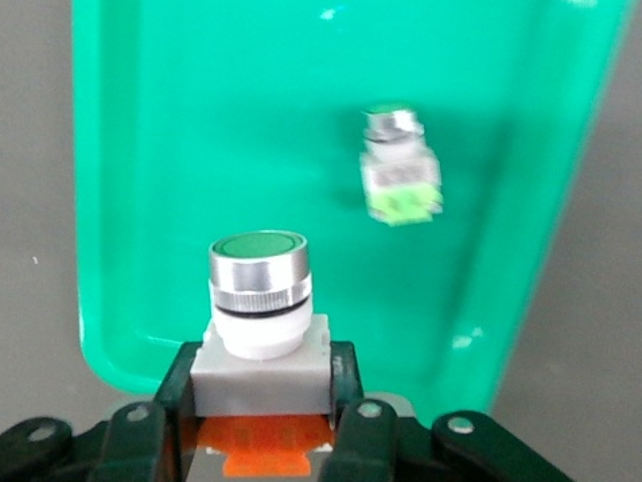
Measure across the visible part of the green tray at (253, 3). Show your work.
Actual span ≈ 26.6 cm
Edges: (76, 142), (583, 142)
Span in the image = 583 - 76 = 507 px
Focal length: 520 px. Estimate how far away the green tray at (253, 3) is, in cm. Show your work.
Depth = focal length · actual span / span in the image = 520 · 26.6 / 507 = 27.3 cm
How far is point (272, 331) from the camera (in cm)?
13.5
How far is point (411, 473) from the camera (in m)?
0.11
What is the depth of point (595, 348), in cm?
33.8
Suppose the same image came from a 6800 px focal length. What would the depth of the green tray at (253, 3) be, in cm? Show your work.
Depth = focal length · actual span / span in the image = 6800 · 26.6 / 507 = 356.8 cm
